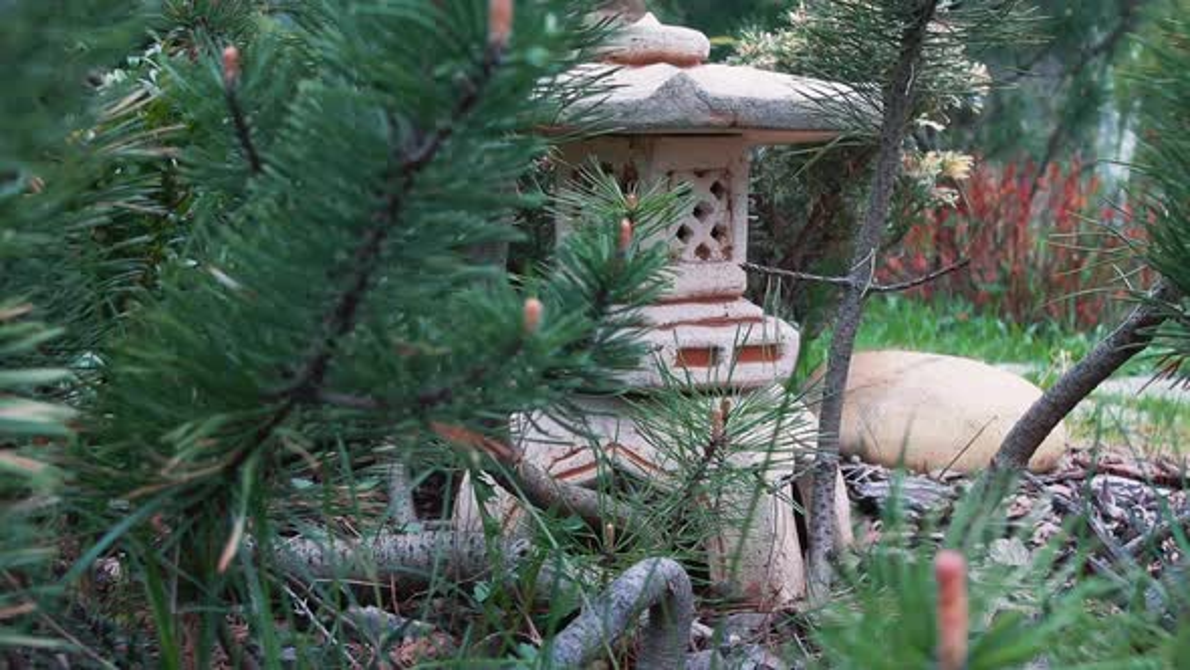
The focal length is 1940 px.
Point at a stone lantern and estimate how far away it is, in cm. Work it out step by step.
Location: (702, 289)
Edge pixels: (690, 31), (715, 580)
Apparent span = sqrt((715 - 690)^2 + (580 - 31)^2) = 550 px
Physical span: about 76.6 cm
Depth = focal length * physical span / apparent span = 1940 * 76.6 / 550 = 270.2 cm
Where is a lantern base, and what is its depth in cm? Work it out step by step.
Location: (660, 461)
Edge pixels: (515, 436), (850, 529)
Apparent span = sqrt((850 - 515)^2 + (529 - 436)^2) = 348 px
Physical span: about 46.1 cm
Depth = focal length * physical span / apparent span = 1940 * 46.1 / 348 = 257.0 cm
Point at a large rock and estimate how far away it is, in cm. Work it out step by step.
Location: (934, 412)
Edge pixels: (817, 376), (1063, 426)
Apparent span = sqrt((1063 - 817)^2 + (426 - 376)^2) = 251 px
Physical span: about 44.5 cm
Depth = focal length * physical span / apparent span = 1940 * 44.5 / 251 = 343.9 cm
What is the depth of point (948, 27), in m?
2.36
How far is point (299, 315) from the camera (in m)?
1.58
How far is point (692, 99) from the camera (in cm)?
255.1
